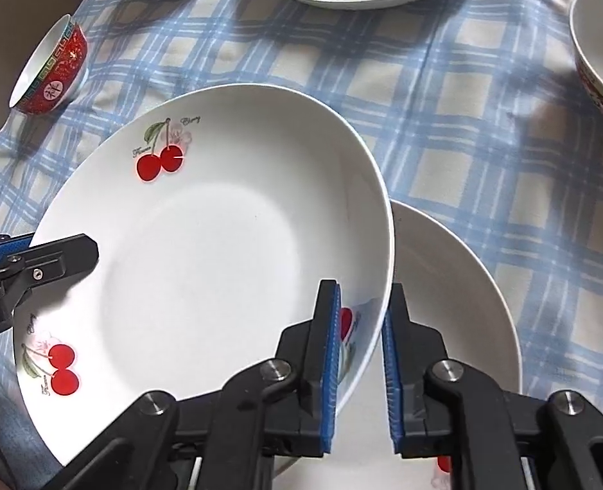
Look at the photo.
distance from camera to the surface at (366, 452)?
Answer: 7.3 inches
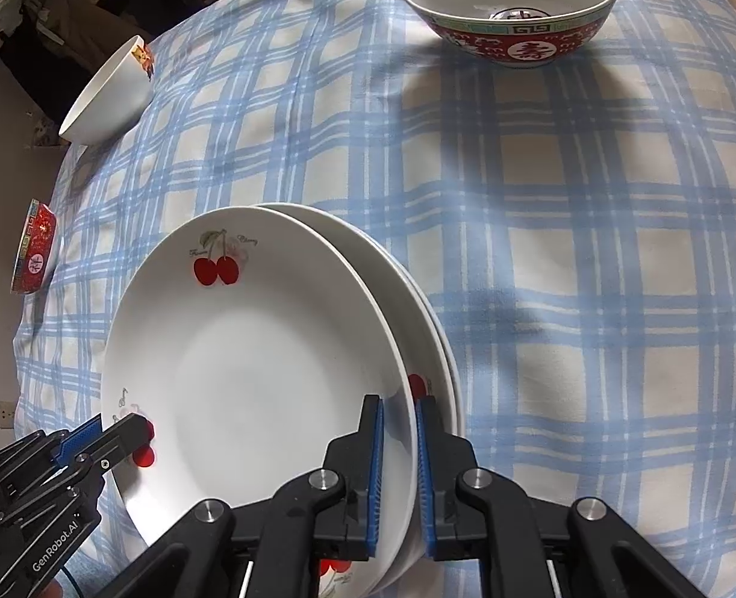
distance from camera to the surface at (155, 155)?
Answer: 10.0 inches
